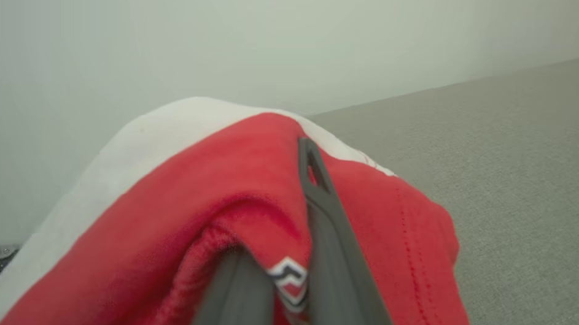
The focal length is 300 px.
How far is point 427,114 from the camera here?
1.726ft

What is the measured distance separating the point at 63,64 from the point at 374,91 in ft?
2.669

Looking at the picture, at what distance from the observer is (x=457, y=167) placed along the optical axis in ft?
1.267

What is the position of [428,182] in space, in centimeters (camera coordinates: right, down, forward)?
(16.9, 2.4, 37.2)

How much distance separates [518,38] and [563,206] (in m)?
0.787

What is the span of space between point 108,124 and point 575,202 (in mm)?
924

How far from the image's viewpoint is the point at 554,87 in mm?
555

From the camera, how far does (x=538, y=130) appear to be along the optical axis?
43.3 cm

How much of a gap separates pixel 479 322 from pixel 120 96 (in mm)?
842

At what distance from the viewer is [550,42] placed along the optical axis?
2.928 feet

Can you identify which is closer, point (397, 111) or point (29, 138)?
point (397, 111)

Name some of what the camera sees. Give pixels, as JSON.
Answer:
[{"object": "cloth", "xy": [191, 214]}]

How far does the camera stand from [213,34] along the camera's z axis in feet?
2.432

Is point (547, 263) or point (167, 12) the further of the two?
point (167, 12)

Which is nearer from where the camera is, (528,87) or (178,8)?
(528,87)

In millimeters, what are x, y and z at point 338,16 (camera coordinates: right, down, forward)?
(125, -371, 771)

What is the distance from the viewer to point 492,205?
0.327 meters

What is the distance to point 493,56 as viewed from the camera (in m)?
0.886
